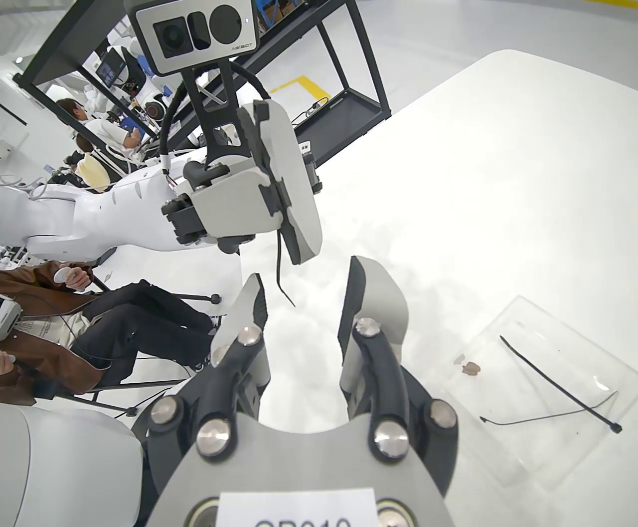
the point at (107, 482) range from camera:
0.31 m
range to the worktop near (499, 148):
0.29 m
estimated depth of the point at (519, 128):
0.29 m
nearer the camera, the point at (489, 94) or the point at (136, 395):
The point at (489, 94)
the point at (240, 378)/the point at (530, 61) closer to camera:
The point at (240, 378)
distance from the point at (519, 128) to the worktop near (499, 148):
0.04 m
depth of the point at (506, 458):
0.16 m
